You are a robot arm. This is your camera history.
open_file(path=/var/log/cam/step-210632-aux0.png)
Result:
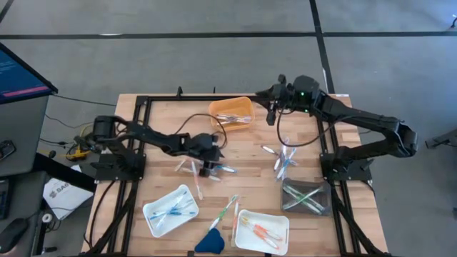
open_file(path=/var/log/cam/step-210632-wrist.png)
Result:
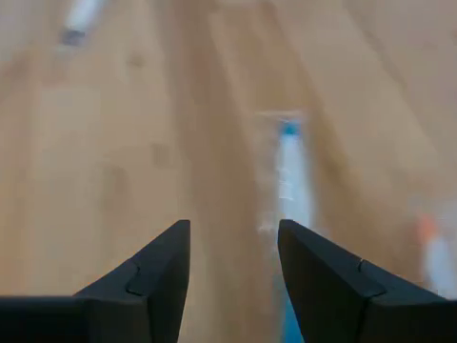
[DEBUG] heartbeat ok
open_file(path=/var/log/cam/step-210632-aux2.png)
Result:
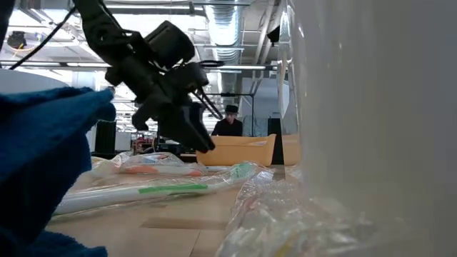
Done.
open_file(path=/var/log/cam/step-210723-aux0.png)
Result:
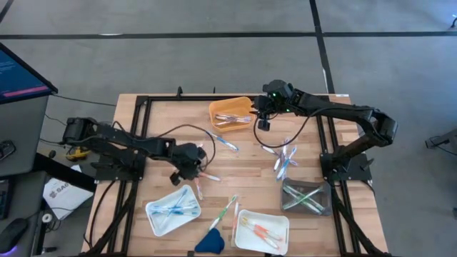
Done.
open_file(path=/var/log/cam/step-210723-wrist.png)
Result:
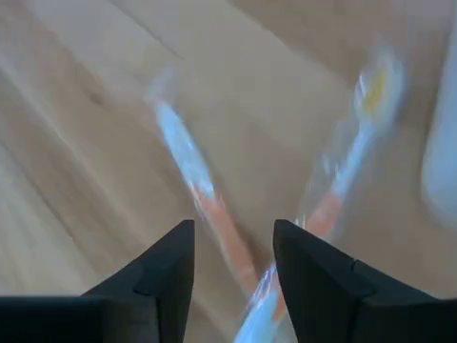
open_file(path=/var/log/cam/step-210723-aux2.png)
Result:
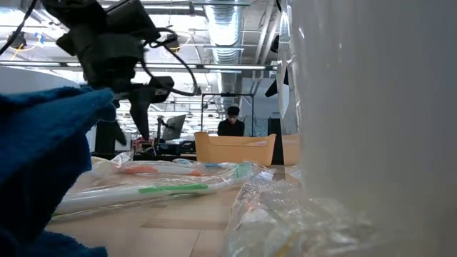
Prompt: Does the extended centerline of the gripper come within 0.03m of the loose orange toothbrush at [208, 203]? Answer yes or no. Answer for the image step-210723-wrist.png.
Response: Yes

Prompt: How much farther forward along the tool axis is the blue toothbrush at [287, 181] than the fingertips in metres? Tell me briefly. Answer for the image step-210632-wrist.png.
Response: About 0.049m, forward only.

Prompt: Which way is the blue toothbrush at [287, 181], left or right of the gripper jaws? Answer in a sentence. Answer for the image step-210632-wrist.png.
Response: I'm going with right.

